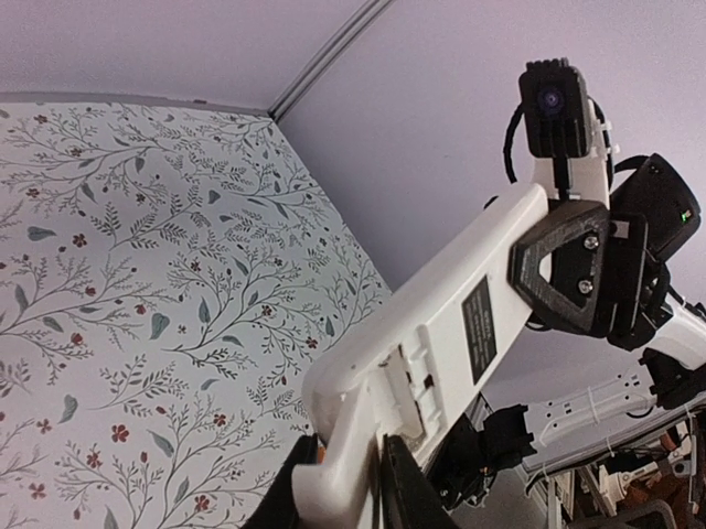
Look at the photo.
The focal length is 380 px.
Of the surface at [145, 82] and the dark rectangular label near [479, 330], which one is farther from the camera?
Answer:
the surface at [145, 82]
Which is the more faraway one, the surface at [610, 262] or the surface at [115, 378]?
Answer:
the surface at [115, 378]
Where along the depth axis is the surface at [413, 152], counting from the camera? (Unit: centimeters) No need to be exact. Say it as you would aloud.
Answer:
seventy-one centimetres
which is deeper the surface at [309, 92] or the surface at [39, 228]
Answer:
the surface at [309, 92]
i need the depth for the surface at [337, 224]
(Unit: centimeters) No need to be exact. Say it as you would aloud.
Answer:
seventy-one centimetres
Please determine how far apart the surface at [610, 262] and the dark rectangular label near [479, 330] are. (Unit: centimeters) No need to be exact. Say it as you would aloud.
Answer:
eleven centimetres
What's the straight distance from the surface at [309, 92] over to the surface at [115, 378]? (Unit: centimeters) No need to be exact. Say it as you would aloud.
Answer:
seventy-one centimetres
